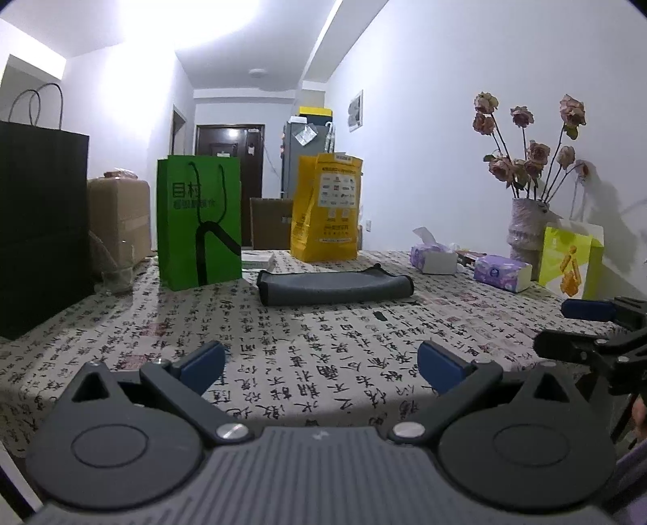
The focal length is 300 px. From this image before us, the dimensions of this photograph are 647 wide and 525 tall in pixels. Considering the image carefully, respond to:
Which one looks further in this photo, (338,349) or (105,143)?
(105,143)

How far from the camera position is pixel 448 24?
1.064 meters

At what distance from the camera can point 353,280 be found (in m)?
0.621

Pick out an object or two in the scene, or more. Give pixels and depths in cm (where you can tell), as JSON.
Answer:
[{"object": "grey towel", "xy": [336, 287], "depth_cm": 55.5}, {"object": "tall black paper bag", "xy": [41, 226]}, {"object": "desk", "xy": [324, 343], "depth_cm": 38.9}, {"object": "small lime-green bag", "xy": [570, 259], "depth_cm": 55.7}, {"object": "green paper bag", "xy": [200, 220], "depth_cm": 56.9}, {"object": "yellow bag", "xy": [326, 206], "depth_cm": 81.8}]

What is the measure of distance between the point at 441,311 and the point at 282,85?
468.0 centimetres

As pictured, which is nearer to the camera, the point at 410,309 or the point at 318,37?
the point at 410,309

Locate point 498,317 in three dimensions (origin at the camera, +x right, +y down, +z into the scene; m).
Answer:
(0.324, 0.087, 0.482)

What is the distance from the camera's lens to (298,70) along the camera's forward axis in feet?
11.446

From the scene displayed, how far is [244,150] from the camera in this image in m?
4.632

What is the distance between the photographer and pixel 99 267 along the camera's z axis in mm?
495

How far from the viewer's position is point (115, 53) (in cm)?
207.7

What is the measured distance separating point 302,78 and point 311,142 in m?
1.220

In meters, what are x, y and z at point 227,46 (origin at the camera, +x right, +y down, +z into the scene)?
(-1.110, -2.625, 2.711)

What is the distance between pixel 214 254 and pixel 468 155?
44.69 inches

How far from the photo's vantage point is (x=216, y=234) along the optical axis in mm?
603

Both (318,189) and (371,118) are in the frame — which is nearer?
(318,189)

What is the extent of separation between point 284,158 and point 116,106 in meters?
2.042

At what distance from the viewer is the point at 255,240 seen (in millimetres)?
1514
